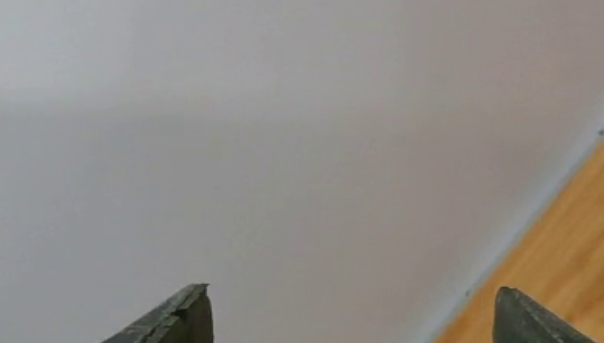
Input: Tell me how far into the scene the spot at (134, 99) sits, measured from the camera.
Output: Roughly 63.9 cm.
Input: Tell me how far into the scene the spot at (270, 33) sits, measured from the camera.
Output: Roughly 63.1 cm.
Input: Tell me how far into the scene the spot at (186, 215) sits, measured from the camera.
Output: Roughly 67.8 cm.
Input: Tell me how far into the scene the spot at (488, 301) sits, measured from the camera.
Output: Roughly 69.0 cm.
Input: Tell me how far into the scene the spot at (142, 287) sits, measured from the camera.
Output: Roughly 70.7 cm.
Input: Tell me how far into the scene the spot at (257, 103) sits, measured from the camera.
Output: Roughly 65.0 cm.
